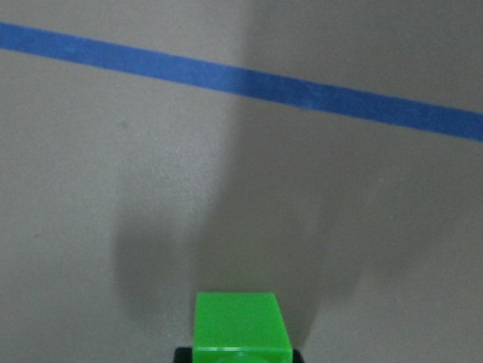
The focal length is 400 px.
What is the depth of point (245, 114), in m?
0.154
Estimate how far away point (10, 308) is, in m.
0.172
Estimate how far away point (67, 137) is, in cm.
16.1
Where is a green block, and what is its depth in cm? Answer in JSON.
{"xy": [239, 328], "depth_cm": 13.5}
